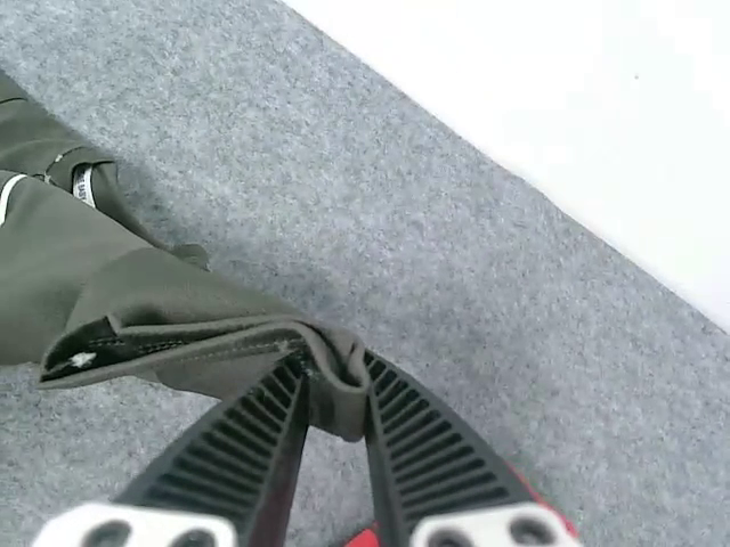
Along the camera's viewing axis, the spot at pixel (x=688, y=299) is 19 inches out.
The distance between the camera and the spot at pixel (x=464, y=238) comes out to 16 inches.
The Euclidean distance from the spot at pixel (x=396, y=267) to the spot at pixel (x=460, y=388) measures 4 inches.
